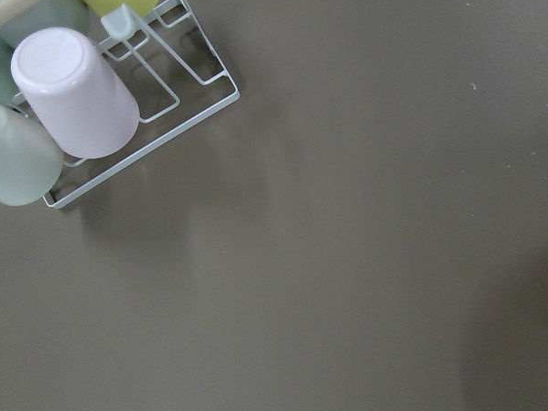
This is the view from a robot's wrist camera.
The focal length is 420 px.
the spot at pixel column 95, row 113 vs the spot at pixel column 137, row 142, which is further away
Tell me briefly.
The spot at pixel column 137, row 142 is the farther one.
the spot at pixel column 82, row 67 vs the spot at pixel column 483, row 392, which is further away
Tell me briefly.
The spot at pixel column 483, row 392 is the farther one.
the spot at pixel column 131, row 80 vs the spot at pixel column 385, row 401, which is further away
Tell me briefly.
The spot at pixel column 131, row 80 is the farther one.
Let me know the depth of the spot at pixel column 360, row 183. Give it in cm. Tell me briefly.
The spot at pixel column 360, row 183 sits about 40.7 centimetres away.
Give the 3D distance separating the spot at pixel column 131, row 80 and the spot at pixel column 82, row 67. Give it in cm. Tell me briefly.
approx 16.5 centimetres
